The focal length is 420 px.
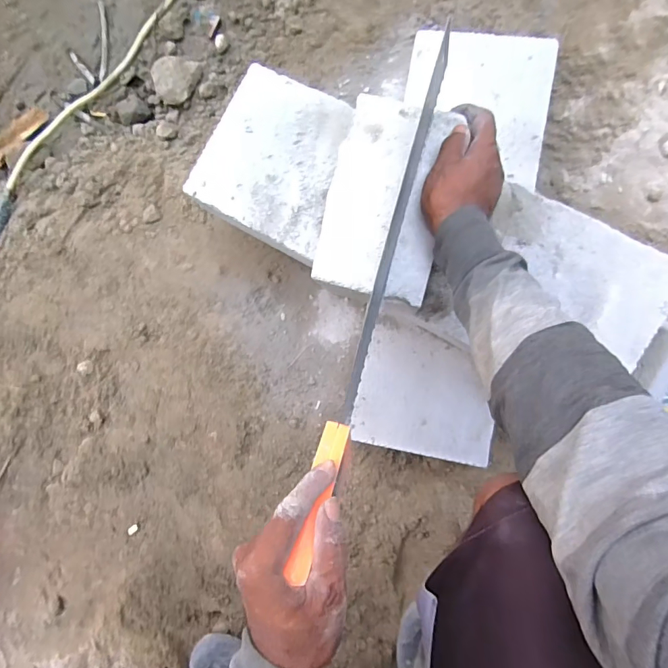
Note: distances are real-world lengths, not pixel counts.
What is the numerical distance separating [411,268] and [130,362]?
0.530 meters

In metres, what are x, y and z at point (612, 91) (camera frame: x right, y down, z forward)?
(0.429, -0.374, 0.643)

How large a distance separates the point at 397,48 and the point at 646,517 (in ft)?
2.416

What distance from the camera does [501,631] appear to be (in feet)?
0.982

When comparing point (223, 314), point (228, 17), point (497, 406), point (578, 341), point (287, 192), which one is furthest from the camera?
point (228, 17)

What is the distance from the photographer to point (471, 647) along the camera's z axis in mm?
312

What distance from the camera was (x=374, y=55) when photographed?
700 mm

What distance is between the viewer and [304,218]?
533 millimetres

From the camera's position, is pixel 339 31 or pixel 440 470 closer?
pixel 440 470

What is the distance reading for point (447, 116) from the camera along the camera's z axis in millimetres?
419

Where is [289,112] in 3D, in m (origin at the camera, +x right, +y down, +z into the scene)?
(-0.059, -0.290, 0.545)

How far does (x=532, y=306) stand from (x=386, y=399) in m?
0.313

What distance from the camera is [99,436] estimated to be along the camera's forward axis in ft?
2.350

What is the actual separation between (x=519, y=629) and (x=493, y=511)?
0.077 meters

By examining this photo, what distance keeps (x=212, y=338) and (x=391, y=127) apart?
17.20 inches

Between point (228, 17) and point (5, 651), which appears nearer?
point (5, 651)

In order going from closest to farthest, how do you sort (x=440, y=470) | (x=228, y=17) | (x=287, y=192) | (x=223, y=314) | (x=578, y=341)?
(x=578, y=341)
(x=287, y=192)
(x=440, y=470)
(x=223, y=314)
(x=228, y=17)

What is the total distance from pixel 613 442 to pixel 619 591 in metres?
0.074

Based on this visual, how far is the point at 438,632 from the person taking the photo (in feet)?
1.120

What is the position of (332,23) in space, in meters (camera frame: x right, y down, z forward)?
(-0.003, -0.552, 0.742)

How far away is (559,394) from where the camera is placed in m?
0.258

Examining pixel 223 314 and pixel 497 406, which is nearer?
pixel 497 406

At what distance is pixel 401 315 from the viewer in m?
0.586
